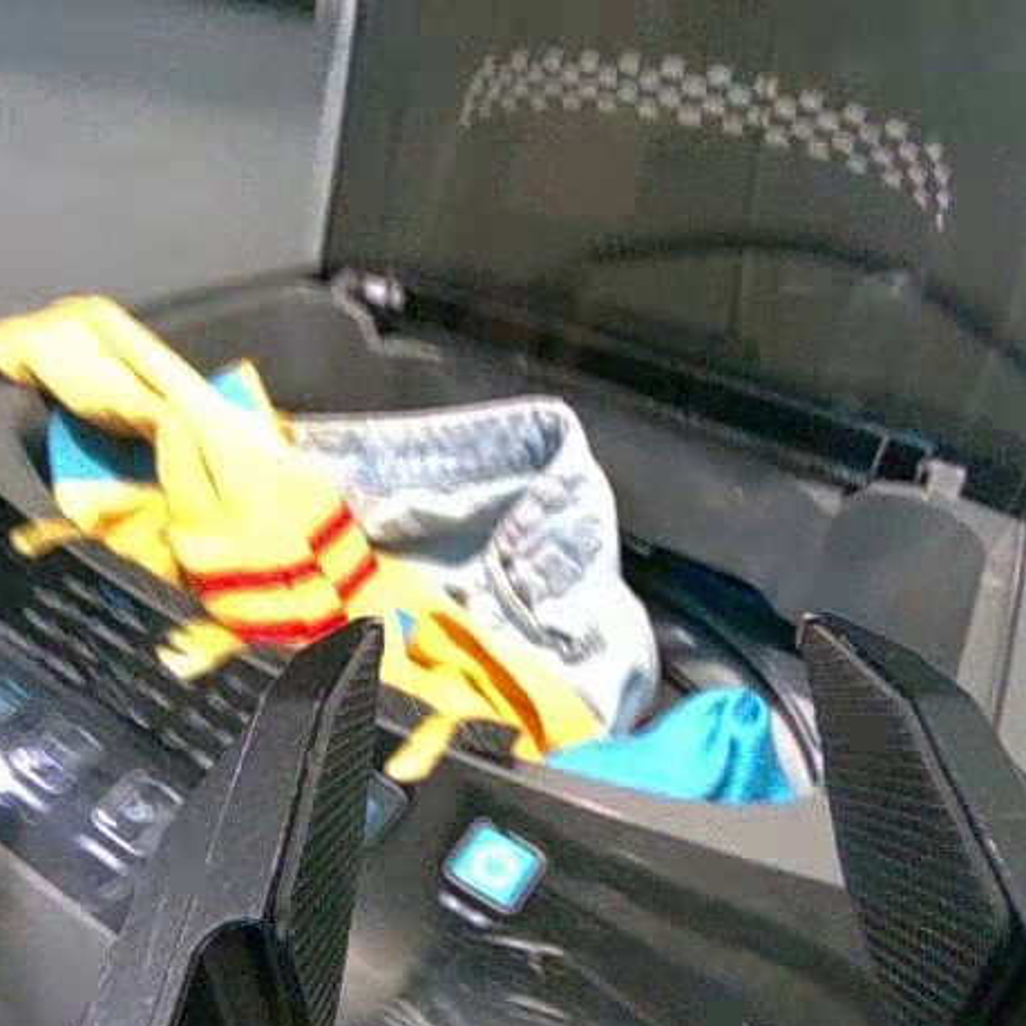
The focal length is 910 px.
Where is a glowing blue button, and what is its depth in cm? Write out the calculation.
Position in the image: (492, 861)
Edges: (457, 844), (532, 891)
Span in pixels = sqrt((532 - 457)**2 + (891 - 844)**2) = 89 px
True span ~ 1.9 cm
Distance from the camera = focal length * true span / span in pixels = 910 * 1.9 / 89 = 19.4 cm
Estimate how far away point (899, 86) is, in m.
0.413
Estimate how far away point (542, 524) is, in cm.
44.2
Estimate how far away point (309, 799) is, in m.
0.077
